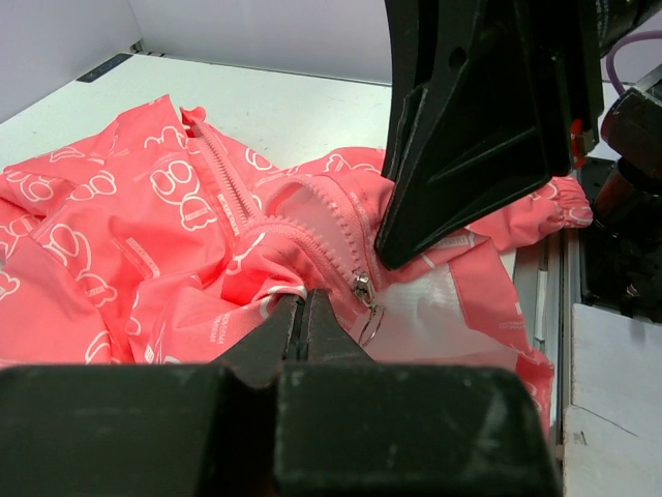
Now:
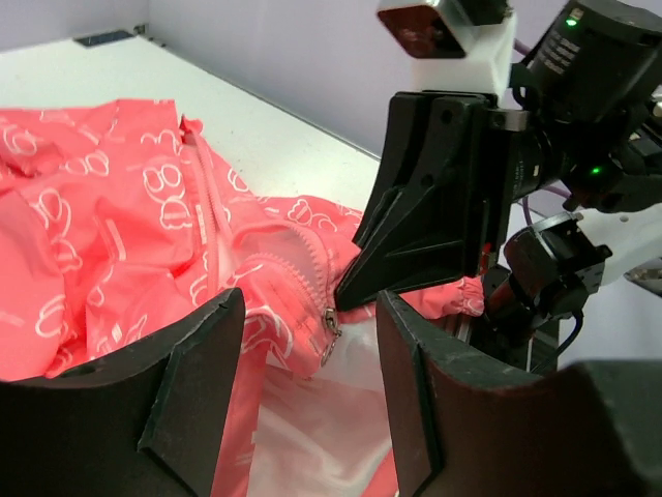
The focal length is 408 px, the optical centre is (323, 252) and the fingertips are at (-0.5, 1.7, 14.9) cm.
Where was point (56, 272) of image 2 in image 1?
[90, 309]
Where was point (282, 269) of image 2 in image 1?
[291, 233]
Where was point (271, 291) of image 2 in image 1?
[286, 265]
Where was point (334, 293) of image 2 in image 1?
[374, 248]
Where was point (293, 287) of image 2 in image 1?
[310, 253]
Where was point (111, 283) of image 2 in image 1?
[141, 305]
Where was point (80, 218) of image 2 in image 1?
[98, 246]
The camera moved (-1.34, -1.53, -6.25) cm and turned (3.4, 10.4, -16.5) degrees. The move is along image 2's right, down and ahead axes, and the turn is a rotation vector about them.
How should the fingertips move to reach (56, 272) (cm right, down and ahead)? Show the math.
Same point in image 1: (90, 309)
Lens distortion: small
With the camera's turn undone = (90, 309) rotated by (-3.4, -10.4, 16.5) degrees = (-34, 253)
Parallax in x = -34 − 56 = -90 px
Pixels from centre = -34 − 323 = -357 px
Depth = (focal length × move right − pixels from centre × move ahead) / parallax = (408 × (-1.34) − (-357) × (-6.25)) / (-90) = (-546.72 − 2231.25) / (-90) = -2777.97 / (-90) = 30.9 cm
Right of the camera ≈ -20.5 cm
Down from the camera ≈ 1.6 cm
Offset = (right, down, depth) − fingertips = (-20.5, 1.6, 30.9) − (-0.5, 1.7, 14.9) = (-20.0, -0.1, 16.0) cm
Is that point where the fingertips would close? no
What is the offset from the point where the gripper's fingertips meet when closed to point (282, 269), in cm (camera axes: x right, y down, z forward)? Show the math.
Same point in image 1: (291, 233)
Lens distortion: small
With the camera's turn undone = (291, 233) rotated by (-3.4, -10.4, 16.5) degrees = (219, 237)
Parallax in x = 219 − 282 = -63 px
Pixels from centre = 219 − 323 = -104 px
Depth = (focal length × move right − pixels from centre × move ahead) / parallax = (408 × (-1.34) − (-104) × (-6.25)) / (-63) = (-546.72 − 650) / (-63) = -1196.72 / (-63) = 19.0 cm
Right of the camera = (x − centre x) × depth / focal length = (282 − 323) × 19.0 / 408 = -1.9 cm
Down from the camera = (y − centre y) × depth / focal length = (269 − 252) × 19.0 / 408 = 0.8 cm
Offset = (right, down, depth) − fingertips = (-1.9, 0.8, 19.0) − (-0.5, 1.7, 14.9) = (-1.4, -0.9, 4.1) cm
Is that point where the fingertips would close? no
